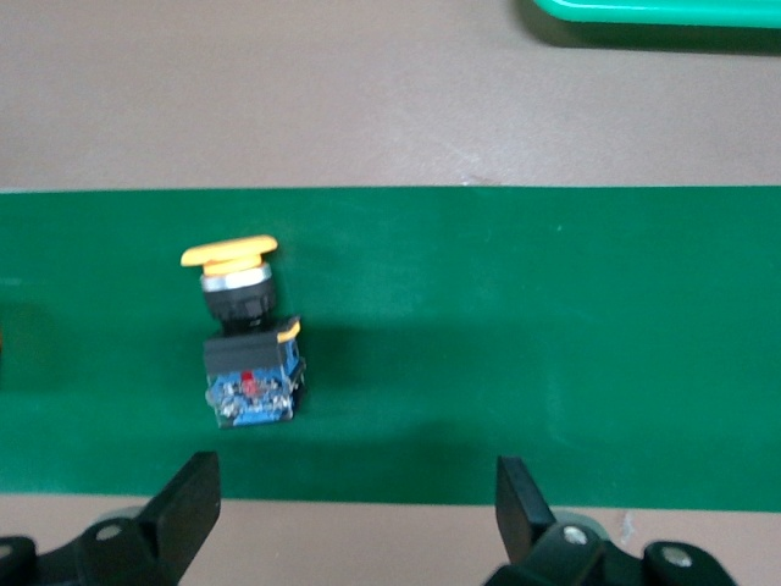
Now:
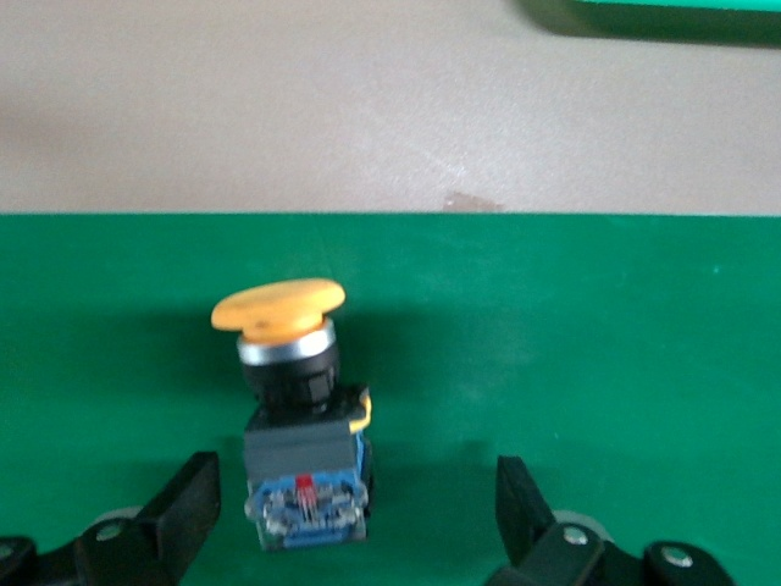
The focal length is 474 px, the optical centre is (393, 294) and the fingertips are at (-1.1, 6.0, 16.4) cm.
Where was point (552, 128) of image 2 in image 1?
[549, 122]
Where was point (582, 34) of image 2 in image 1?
[574, 46]
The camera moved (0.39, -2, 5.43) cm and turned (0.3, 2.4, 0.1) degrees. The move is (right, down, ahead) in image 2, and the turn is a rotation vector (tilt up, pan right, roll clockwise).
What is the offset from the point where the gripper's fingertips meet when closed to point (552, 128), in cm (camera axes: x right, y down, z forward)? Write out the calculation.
Same point in image 1: (549, 122)
Lens distortion: small
With the camera's turn undone = (549, 122) rotated by (-0.3, -2.4, -0.1) degrees = (527, 127)
Parallax in x = 527 − 552 = -25 px
Pixels from centre = 527 − 393 = 134 px
Depth = (focal length × move right − pixels from centre × move ahead) / parallax = (474 × 0.39 − 134 × 5.43) / (-25) = (184.86 − 727.62) / (-25) = -542.76 / (-25) = 21.7 cm
Right of the camera = (x − centre x) × depth / focal length = (552 − 393) × 21.7 / 474 = 7.3 cm
Down from the camera = (y − centre y) × depth / focal length = (128 − 294) × 21.7 / 474 = -7.6 cm
From the fingertips = (right, down, depth) − fingertips = (7.3, -7.6, 21.7) − (-1.1, 6.0, 16.4) = (8.4, -13.6, 5.3) cm
Between the fingers? no
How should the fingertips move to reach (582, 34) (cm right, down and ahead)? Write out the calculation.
Same point in image 1: (574, 46)
Lens distortion: small
With the camera's turn undone = (574, 46) rotated by (-0.3, -2.4, -0.1) degrees = (551, 53)
Parallax in x = 551 − 582 = -31 px
Pixels from centre = 551 − 393 = 158 px
Depth = (focal length × move right − pixels from centre × move ahead) / parallax = (474 × 0.39 − 158 × 5.43) / (-31) = (184.86 − 857.94) / (-31) = -673.08 / (-31) = 21.7 cm
Right of the camera ≈ 8.8 cm
Down from the camera ≈ -12.1 cm
From the fingertips = (right, down, depth) − fingertips = (8.8, -12.1, 21.7) − (-1.1, 6.0, 16.4) = (9.9, -18.1, 5.3) cm
Between the fingers? no
